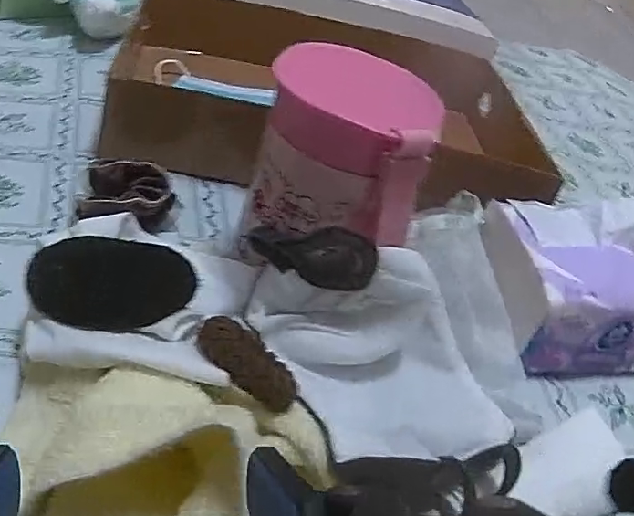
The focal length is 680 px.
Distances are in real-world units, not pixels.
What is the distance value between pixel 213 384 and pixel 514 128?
15.87 inches

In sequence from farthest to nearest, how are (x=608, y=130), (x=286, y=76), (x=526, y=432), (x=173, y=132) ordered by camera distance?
(x=608, y=130), (x=173, y=132), (x=526, y=432), (x=286, y=76)

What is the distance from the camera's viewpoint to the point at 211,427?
228 millimetres

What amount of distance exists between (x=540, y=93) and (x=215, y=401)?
0.677 metres

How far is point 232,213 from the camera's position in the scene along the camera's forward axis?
0.457m

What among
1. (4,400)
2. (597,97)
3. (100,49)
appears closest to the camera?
(4,400)

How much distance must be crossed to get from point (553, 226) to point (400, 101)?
145mm

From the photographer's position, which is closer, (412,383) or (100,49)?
(412,383)

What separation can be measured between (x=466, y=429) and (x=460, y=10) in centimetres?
60.4

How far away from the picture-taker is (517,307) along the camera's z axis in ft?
1.325

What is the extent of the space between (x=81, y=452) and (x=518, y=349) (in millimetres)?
269

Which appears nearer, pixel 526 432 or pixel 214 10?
pixel 526 432

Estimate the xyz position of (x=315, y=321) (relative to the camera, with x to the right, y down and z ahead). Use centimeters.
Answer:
(-0.1, 3.3, 36.3)

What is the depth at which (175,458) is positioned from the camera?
0.806ft

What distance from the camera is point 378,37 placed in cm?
63.2

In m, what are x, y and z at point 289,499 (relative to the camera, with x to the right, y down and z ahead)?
(-0.003, 0.040, 0.110)

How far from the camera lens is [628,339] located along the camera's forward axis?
41.4 centimetres

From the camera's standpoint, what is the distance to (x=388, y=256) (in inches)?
13.75

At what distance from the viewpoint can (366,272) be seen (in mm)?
349

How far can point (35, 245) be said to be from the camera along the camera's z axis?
14.62 inches

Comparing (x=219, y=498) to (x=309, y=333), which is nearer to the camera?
(x=219, y=498)

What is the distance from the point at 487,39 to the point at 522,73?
132 millimetres

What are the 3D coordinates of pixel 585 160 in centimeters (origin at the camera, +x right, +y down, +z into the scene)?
(29.8, -10.5, 69.8)
